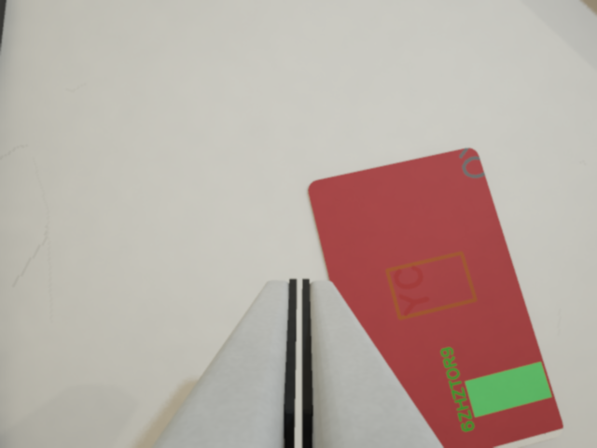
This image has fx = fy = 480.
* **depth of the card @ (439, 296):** 13.8 cm
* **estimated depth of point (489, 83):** 15.2 cm
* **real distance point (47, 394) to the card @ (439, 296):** 11.2 cm
